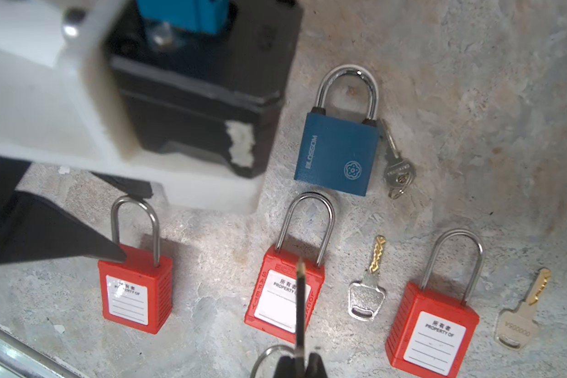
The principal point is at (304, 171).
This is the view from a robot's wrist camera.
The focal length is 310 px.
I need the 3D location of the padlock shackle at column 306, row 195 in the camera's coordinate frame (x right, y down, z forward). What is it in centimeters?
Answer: [0.9, -0.2, 18.8]
